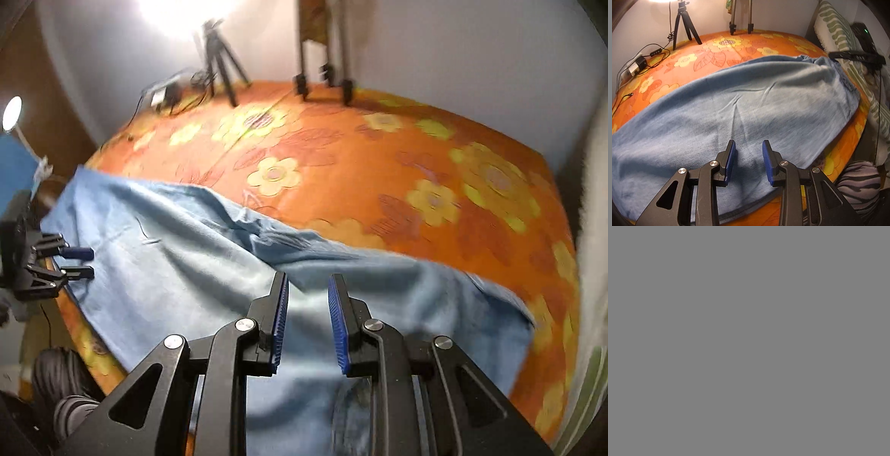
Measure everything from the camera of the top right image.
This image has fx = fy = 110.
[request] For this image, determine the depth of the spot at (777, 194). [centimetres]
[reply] It's 10.0 centimetres away.
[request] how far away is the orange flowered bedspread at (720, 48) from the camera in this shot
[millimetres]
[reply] The depth is 271 millimetres.
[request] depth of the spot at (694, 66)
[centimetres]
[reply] 22.0 centimetres.
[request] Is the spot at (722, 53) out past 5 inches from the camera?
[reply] Yes
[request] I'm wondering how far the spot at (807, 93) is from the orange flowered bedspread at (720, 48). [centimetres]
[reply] Roughly 27.4 centimetres in a straight line.
